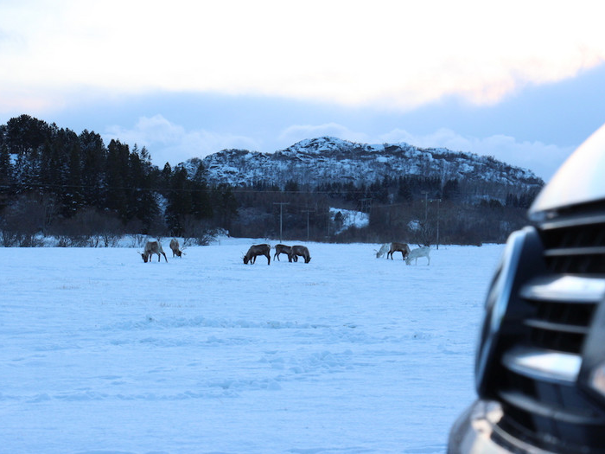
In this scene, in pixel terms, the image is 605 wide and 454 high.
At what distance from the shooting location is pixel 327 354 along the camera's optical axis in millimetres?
7776

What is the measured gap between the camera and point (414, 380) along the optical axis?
650 centimetres

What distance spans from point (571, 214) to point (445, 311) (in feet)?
39.2

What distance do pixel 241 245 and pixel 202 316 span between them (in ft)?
197

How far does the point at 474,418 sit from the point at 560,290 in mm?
466

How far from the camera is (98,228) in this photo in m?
64.8

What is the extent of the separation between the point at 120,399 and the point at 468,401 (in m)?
2.96

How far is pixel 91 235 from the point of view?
62.7 meters

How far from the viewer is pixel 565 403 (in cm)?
117

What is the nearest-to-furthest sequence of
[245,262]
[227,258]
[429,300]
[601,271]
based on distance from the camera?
[601,271] < [429,300] < [245,262] < [227,258]

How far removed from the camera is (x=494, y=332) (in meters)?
1.42

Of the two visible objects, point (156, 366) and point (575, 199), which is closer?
point (575, 199)

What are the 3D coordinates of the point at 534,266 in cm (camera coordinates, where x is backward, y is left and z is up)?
(-143, -50, -9)

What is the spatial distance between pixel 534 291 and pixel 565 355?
0.56ft

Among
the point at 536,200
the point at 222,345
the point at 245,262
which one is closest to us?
the point at 536,200

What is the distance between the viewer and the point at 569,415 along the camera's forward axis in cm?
115

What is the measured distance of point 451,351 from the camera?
8.17 metres

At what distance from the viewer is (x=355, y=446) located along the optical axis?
435cm

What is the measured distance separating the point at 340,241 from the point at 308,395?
70.9 m

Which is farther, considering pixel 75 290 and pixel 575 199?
pixel 75 290

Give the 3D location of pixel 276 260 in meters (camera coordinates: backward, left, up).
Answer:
(-38.46, 1.54, -1.97)

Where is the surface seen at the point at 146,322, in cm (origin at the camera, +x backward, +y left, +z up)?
(-1079, 256, -156)

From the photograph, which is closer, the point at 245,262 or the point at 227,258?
the point at 245,262
